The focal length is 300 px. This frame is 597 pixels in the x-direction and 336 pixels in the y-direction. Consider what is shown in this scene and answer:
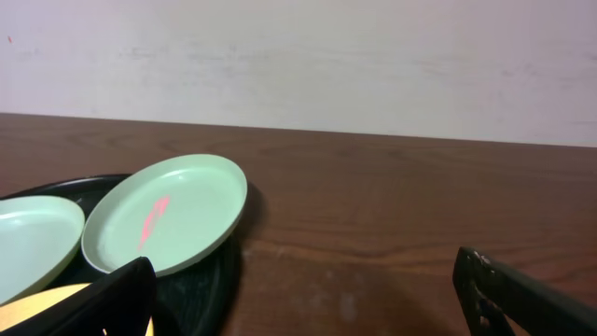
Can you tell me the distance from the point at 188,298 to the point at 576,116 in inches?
27.62

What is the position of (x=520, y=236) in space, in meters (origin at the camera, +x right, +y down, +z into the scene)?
(0.271, 0.084, 0.360)

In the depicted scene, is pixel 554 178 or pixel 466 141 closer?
pixel 554 178

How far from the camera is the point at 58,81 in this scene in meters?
0.65

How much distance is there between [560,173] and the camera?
1.625ft

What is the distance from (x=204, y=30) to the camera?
560mm

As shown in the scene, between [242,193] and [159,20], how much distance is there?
1.365 feet

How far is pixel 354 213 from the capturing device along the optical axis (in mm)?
397

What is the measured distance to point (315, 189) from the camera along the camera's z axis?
44.3 cm

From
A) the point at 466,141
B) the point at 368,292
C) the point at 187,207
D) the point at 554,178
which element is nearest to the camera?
the point at 368,292

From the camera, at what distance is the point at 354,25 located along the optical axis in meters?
0.53

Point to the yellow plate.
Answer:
(30, 307)

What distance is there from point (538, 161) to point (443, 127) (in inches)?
6.56

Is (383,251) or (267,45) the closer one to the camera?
(383,251)

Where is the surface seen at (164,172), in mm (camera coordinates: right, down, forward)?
(-179, 7, 413)

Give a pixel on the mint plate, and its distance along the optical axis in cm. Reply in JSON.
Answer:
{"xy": [168, 215], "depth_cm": 36.5}

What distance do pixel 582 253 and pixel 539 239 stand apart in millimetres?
39

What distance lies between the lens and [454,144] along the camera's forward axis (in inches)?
22.91

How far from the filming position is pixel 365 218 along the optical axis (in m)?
0.39
